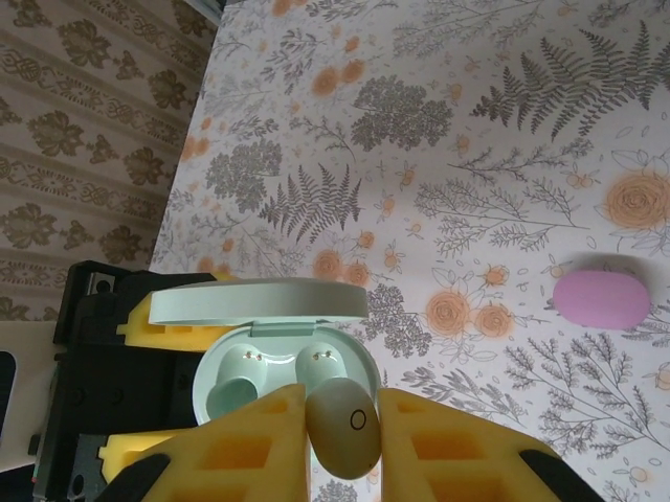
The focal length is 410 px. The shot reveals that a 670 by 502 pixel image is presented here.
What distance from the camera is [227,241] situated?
0.570 m

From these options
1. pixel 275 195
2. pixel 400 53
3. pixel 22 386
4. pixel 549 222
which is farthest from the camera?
pixel 275 195

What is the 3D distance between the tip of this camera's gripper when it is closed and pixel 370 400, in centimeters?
0.8

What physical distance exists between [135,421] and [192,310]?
0.327 ft

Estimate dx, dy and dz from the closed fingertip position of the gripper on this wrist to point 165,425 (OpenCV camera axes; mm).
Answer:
(-75, 39, 80)

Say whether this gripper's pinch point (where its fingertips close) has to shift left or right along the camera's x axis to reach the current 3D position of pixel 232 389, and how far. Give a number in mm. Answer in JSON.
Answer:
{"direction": "left", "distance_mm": 34}

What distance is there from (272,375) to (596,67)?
1.228ft

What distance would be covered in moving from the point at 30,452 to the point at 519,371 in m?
0.320

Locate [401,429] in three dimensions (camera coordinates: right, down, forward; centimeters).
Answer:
(1.1, 3.1, 7.0)

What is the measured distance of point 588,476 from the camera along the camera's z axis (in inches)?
11.52

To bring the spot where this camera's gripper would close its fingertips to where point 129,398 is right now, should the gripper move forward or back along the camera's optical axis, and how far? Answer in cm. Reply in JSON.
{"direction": "forward", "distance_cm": 7.0}

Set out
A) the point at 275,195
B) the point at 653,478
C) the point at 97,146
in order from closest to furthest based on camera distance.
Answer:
the point at 653,478 < the point at 275,195 < the point at 97,146

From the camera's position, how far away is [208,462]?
66 millimetres

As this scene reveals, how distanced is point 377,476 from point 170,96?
681 millimetres

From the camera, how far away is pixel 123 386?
6.40 inches

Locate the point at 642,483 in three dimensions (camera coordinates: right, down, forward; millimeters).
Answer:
(207, 159, 276)

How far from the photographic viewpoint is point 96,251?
67.3 centimetres

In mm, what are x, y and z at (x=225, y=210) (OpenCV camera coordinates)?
(-161, -57, 585)

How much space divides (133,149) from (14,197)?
189 mm

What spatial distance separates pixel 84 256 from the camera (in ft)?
2.168

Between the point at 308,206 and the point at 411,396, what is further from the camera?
the point at 308,206

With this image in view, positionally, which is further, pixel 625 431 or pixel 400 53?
pixel 400 53

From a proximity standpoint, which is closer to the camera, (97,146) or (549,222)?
(549,222)

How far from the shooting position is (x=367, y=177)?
45.4cm

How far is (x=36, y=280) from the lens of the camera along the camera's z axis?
613mm

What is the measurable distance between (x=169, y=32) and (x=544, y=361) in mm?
752

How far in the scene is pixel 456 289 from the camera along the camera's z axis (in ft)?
1.226
